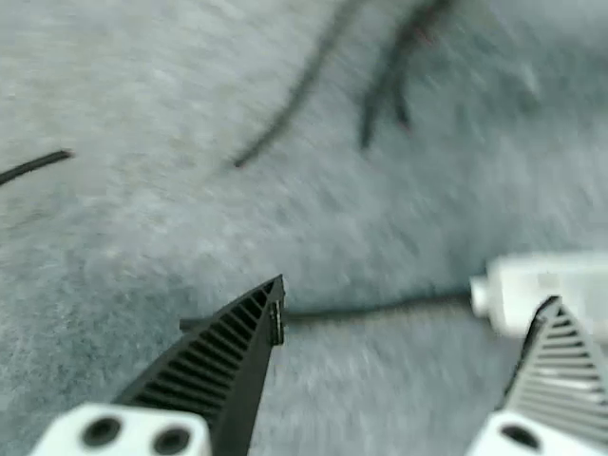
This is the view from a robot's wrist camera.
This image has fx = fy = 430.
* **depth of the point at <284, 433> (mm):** 183
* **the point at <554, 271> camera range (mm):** 162
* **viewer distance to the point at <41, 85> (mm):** 254
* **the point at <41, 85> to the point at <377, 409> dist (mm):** 256
